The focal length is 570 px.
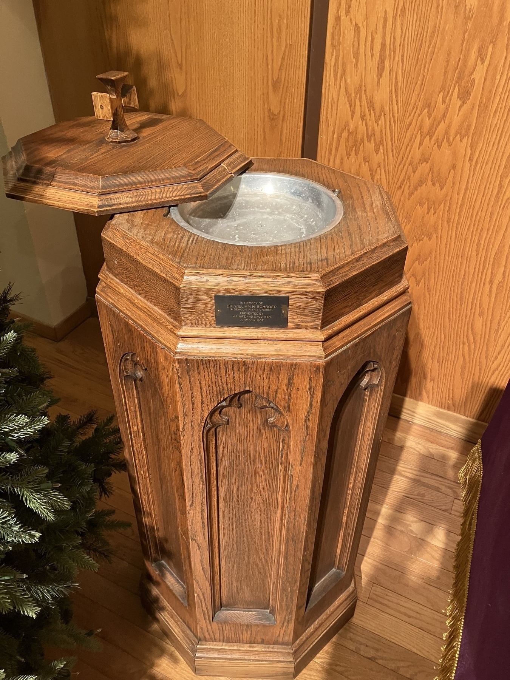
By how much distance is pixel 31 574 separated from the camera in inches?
35.6

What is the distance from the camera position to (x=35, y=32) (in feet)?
5.39

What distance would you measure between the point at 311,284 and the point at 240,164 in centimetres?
33

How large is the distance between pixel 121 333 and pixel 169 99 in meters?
0.93

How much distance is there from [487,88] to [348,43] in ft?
1.05

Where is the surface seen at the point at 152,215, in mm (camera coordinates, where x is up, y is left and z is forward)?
(187, 154, 857)

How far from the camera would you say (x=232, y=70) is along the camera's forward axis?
4.60ft

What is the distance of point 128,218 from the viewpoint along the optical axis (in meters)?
0.85

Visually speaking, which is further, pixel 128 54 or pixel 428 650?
pixel 128 54

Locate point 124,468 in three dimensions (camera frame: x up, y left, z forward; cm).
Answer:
(-26, 27, 116)

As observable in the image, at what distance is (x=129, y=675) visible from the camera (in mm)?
1231

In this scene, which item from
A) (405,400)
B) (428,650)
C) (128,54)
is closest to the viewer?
(428,650)

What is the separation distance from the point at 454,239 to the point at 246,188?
66 cm

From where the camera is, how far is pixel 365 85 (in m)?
1.32

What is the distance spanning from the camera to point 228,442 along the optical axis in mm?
882

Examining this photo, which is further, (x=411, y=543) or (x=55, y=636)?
(x=411, y=543)

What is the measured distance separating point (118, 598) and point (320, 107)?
129cm

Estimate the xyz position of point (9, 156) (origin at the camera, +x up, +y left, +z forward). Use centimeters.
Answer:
(30, 40, 94)

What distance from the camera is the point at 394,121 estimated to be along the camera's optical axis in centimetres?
135

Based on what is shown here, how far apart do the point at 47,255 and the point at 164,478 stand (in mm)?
1175

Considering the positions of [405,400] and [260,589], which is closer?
[260,589]

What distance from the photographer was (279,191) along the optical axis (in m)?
1.02

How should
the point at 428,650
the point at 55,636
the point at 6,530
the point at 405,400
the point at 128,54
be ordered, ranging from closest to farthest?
the point at 6,530 < the point at 55,636 < the point at 428,650 < the point at 128,54 < the point at 405,400
